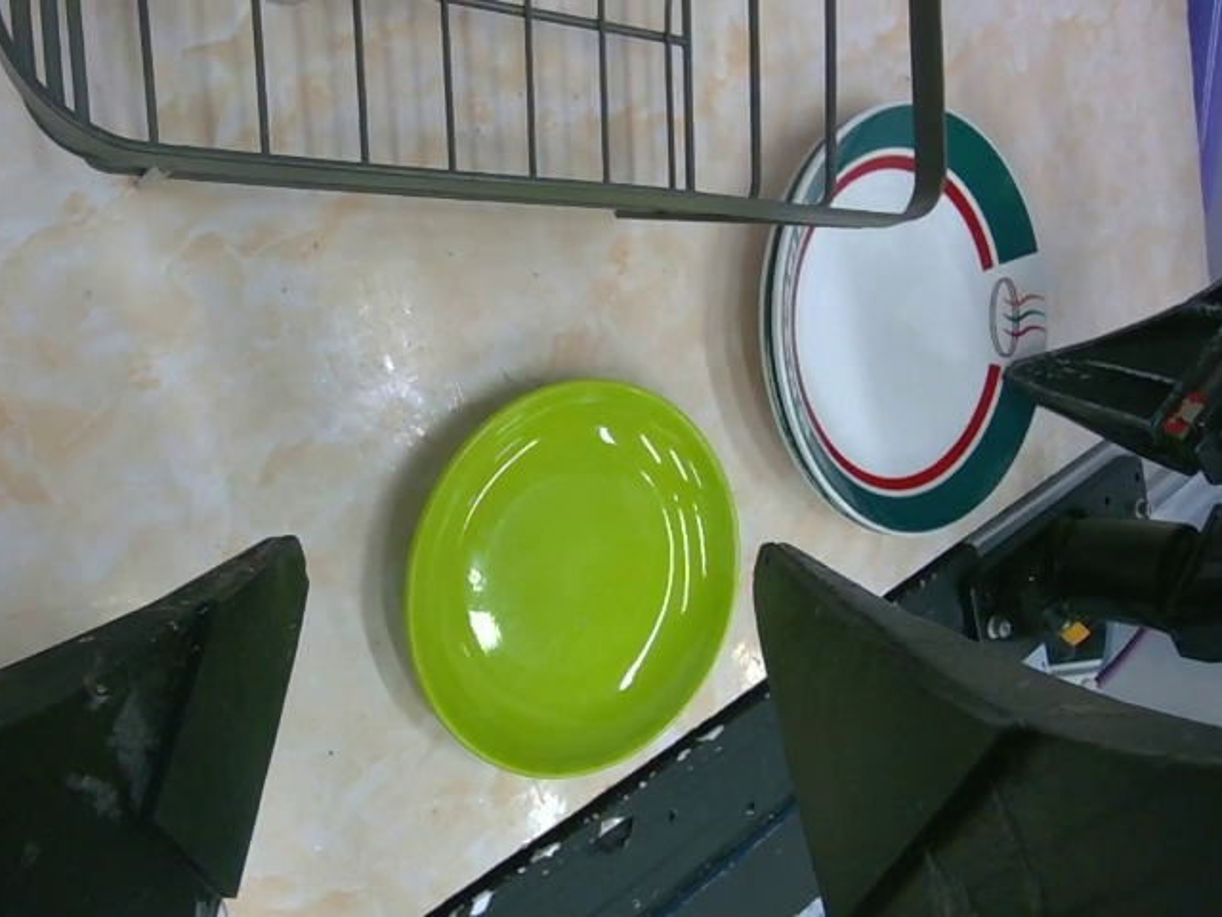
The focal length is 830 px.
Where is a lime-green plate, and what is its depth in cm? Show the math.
Pixel: (575, 574)
Endpoints: (507, 771), (635, 386)
Size in pixels = √((635 - 507)² + (771 - 386)²) = 406 px
Real size ≈ 15.0 cm
Depth = focal length · real size / size in pixels = 830 · 15.0 / 406 = 30.7 cm
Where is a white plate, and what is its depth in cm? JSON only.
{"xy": [894, 316], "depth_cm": 40.2}
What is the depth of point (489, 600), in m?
0.304
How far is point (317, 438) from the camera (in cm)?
27.4
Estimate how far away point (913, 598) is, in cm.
44.1
